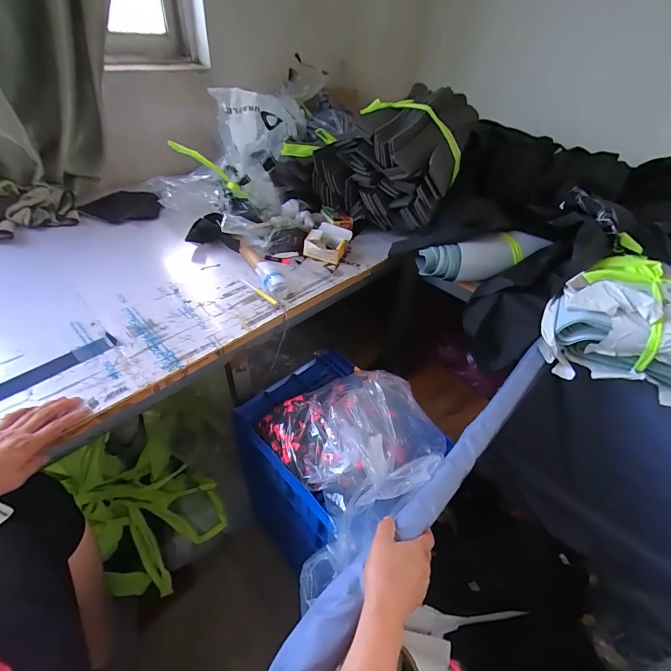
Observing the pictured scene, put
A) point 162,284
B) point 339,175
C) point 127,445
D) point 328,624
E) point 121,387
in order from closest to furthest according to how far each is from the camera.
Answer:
point 328,624
point 121,387
point 162,284
point 127,445
point 339,175

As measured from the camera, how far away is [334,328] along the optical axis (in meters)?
1.088

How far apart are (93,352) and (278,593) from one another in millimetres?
799

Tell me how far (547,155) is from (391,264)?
0.623 meters

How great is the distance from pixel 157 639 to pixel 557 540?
3.656 ft

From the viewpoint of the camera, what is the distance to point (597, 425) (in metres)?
0.934

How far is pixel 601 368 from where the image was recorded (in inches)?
27.58

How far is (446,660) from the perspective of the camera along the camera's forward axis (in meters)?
0.772

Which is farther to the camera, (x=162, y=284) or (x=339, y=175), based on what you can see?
(x=339, y=175)

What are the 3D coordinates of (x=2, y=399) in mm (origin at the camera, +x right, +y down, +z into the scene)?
(-524, 101, 551)

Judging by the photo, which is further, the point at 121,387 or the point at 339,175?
the point at 339,175

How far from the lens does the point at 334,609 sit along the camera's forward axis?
398 mm

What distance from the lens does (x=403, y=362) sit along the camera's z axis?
43.86 inches

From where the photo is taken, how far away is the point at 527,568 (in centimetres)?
95.8

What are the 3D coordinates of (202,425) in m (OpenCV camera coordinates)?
(-0.340, 0.231, 0.895)

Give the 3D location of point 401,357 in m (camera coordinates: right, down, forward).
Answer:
(0.211, 0.070, 1.113)

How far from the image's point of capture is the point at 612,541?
36.57 inches

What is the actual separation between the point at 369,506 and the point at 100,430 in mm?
461

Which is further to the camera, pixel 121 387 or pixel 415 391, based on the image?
pixel 415 391

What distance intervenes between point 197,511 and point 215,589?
24.2 centimetres

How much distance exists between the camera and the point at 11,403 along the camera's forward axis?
54.5cm

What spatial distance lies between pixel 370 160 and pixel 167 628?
4.342ft

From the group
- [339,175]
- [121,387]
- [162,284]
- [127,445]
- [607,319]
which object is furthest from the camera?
[339,175]
